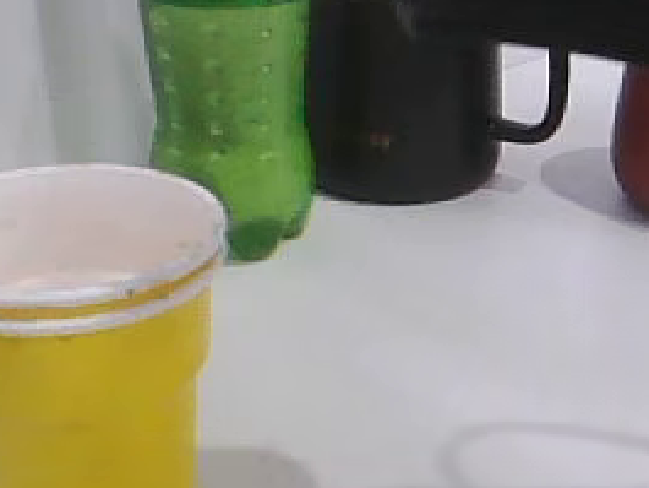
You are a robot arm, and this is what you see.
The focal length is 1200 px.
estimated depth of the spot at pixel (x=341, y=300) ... 411 mm.
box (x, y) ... No box in this image.
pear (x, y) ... No pear visible.
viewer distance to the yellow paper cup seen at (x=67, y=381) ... 240 mm.
